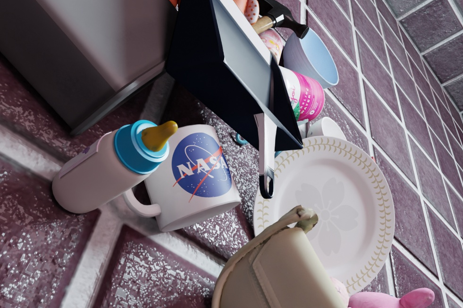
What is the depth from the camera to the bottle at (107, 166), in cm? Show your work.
Edges: (60, 206), (174, 121)
Actual size parallel to the image plane ≈ 12.3 cm
Size in the image = √((174 − 60)² + (206 − 121)²) = 142 px
Focal length ≈ 430 px
Distance = focal length × actual size / size in the image = 430 × 12.3 / 142 = 37.2 cm
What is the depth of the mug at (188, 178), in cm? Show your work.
Edges: (124, 199), (226, 161)
Actual size parallel to the image plane ≈ 11.8 cm
Size in the image = √((226 − 124)² + (199 − 161)²) = 109 px
Distance = focal length × actual size / size in the image = 430 × 11.8 / 109 = 46.6 cm
